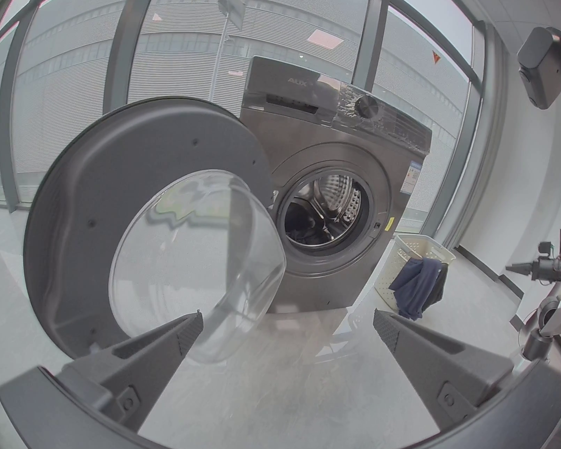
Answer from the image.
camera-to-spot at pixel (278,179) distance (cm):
45.2
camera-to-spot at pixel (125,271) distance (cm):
14.3
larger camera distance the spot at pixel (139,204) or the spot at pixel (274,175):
spot at pixel (274,175)
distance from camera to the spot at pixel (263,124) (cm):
37.6
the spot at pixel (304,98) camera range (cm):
35.0
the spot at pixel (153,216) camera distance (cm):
16.0
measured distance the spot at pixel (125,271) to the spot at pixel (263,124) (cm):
37.3
